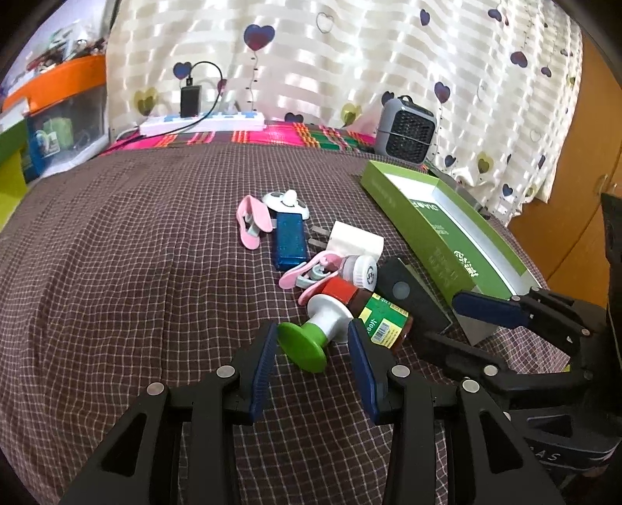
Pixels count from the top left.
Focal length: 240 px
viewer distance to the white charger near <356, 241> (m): 0.168
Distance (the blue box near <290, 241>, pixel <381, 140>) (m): 0.337
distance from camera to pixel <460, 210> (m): 0.294
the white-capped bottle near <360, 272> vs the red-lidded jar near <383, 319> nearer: red-lidded jar
